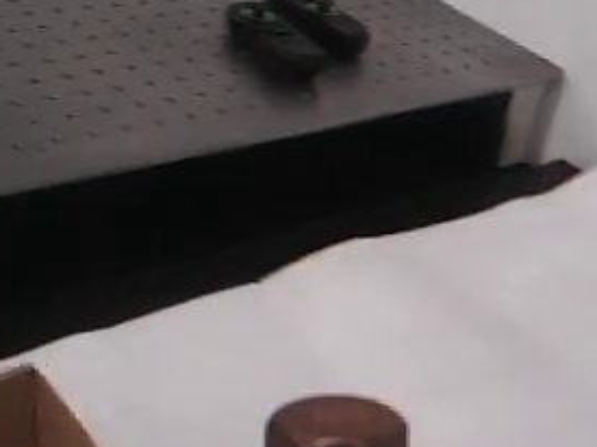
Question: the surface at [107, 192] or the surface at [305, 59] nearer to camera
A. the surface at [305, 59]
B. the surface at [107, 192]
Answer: B.

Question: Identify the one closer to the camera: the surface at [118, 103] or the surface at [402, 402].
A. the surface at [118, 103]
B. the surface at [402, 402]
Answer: B.

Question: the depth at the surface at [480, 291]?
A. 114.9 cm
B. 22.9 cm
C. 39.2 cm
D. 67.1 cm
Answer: D.

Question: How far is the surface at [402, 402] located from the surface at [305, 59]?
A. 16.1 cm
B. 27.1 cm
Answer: B.

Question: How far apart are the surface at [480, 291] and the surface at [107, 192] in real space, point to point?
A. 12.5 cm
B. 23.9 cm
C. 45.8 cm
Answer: B.

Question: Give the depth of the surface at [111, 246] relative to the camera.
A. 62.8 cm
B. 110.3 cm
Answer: A.

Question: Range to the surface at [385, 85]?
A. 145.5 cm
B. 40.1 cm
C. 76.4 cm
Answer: C.

